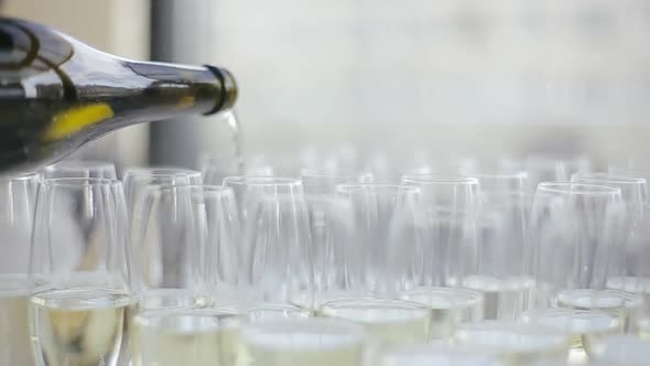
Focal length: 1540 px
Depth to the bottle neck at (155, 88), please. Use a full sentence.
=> The bottle neck at (155, 88) is at a depth of 93.9 cm.
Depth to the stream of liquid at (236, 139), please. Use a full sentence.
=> The stream of liquid at (236, 139) is at a depth of 107.5 cm.
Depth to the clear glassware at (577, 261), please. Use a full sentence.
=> The clear glassware at (577, 261) is at a depth of 82.9 cm.
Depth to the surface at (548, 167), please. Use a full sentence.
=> The surface at (548, 167) is at a depth of 120.8 cm.
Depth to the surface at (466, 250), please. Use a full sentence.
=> The surface at (466, 250) is at a depth of 86.3 cm.
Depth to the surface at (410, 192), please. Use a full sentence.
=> The surface at (410, 192) is at a depth of 82.9 cm.
